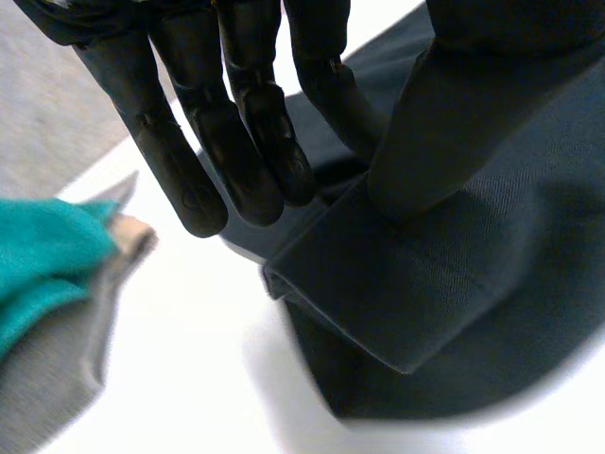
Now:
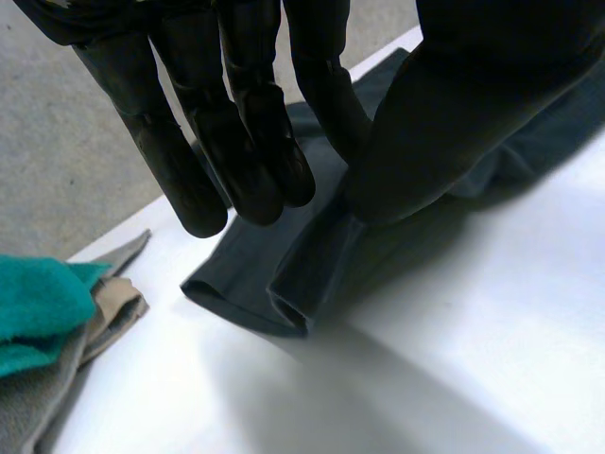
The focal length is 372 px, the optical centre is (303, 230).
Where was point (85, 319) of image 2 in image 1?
[107, 254]
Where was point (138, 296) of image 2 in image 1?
[149, 230]
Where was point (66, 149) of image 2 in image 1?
[28, 84]
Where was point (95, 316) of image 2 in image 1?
[112, 251]
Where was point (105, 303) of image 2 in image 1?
[118, 238]
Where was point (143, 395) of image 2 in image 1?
[179, 314]
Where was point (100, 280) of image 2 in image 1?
[109, 218]
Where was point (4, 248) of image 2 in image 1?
out of view
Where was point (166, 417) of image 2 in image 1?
[208, 328]
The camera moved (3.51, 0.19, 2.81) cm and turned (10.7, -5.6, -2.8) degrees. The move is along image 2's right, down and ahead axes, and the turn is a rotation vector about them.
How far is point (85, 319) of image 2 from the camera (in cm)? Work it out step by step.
Match in image 1: (107, 254)
Lens distortion: small
Without the rotation = (107, 254) rotated by (-10.7, 5.6, 2.8) degrees = (144, 314)
Parallax in x = 144 − 85 = 59 px
Pixels from centre = 144 − 303 = -159 px
Depth = (focal length × move right − pixels from centre × move ahead) / parallax = (372 × 3.51 − (-159) × 2.81) / 59 = (1305.72 − (-446.79)) / 59 = 1752.51 / 59 = 29.7 cm
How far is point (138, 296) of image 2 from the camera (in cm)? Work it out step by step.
Match in image 1: (149, 230)
Lens distortion: small
Without the rotation = (149, 230) rotated by (-10.7, 5.6, 2.8) degrees = (187, 293)
Parallax in x = 187 − 138 = 49 px
Pixels from centre = 187 − 303 = -116 px
Depth = (focal length × move right − pixels from centre × move ahead) / parallax = (372 × 3.51 − (-116) × 2.81) / 49 = (1305.72 − (-325.96)) / 49 = 1631.68 / 49 = 33.3 cm
